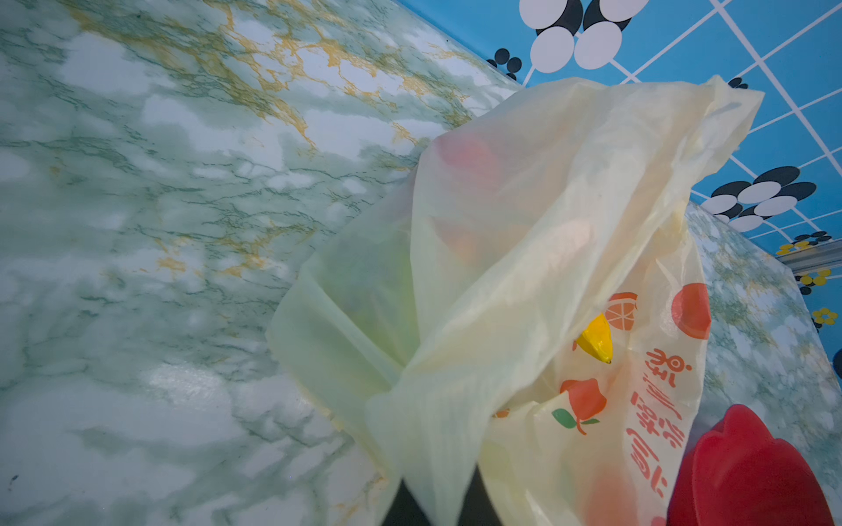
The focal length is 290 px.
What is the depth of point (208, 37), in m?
0.224
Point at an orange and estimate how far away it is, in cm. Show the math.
Position in the image: (621, 309)
Edge pixels: (617, 328), (624, 292)
Apparent span = √((624 - 617)² + (328 - 292)²) = 37 px
True span ≈ 3.2 cm
Depth = focal length · true span / apparent span = 290 · 3.2 / 37 = 25.1 cm
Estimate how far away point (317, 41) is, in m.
0.271
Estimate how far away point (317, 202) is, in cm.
21.7
